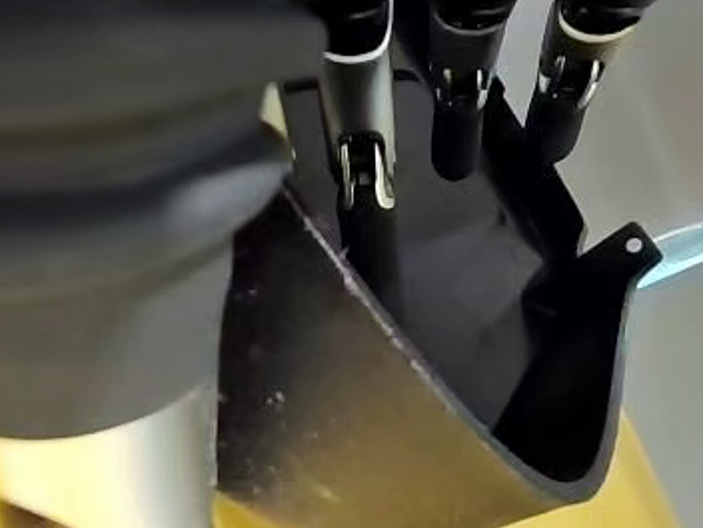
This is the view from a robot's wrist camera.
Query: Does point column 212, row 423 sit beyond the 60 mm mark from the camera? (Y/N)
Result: Y
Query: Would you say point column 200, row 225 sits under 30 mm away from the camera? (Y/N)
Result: N
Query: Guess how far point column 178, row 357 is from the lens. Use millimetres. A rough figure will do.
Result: 72 mm
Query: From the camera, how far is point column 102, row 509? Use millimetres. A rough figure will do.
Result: 78 mm
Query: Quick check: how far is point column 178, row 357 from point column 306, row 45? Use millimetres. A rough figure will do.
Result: 36 mm
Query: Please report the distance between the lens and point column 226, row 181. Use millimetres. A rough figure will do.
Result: 65 mm
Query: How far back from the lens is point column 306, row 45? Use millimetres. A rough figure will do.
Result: 66 mm
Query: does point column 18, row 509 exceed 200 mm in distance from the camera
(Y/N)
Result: N
